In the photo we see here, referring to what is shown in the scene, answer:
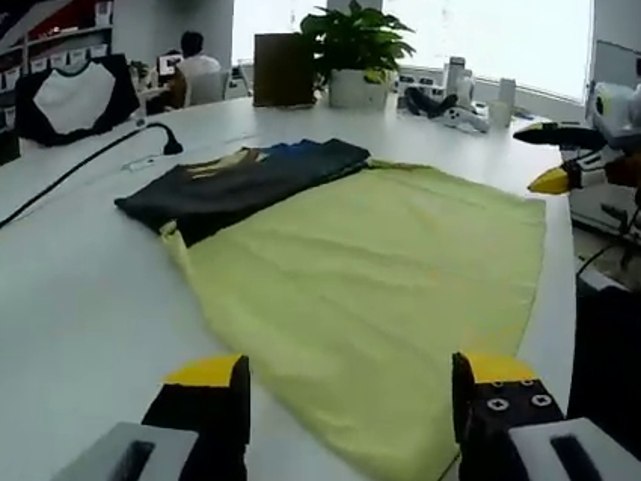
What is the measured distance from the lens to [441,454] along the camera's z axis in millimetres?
111

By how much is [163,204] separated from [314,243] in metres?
0.16

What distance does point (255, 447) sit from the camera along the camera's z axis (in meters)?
0.12

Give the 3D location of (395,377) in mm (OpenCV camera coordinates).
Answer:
(37, 72, 151)

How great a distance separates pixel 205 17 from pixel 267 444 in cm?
536.4

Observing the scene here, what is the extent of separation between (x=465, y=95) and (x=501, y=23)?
1591 millimetres

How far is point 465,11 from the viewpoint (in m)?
1.75

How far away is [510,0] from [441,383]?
257.2cm

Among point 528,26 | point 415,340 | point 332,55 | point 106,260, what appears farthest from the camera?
point 528,26

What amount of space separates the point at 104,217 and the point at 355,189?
0.29 meters

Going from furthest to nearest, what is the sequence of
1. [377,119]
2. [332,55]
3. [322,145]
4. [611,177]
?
1. [332,55]
2. [377,119]
3. [322,145]
4. [611,177]

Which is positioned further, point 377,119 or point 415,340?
point 377,119

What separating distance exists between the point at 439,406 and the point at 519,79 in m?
2.43

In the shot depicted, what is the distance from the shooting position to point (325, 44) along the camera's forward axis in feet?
2.80

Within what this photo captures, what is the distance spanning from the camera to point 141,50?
3.69m

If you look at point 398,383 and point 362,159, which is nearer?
point 398,383

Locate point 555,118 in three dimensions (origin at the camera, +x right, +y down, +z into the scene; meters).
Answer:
(1.594, -0.816, 1.599)

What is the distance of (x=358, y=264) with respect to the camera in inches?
9.33

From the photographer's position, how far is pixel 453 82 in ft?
3.23

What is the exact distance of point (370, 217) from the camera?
0.30 meters

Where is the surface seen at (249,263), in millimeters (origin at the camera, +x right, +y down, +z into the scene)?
(-54, 18, 238)

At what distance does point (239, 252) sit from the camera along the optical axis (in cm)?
24.9
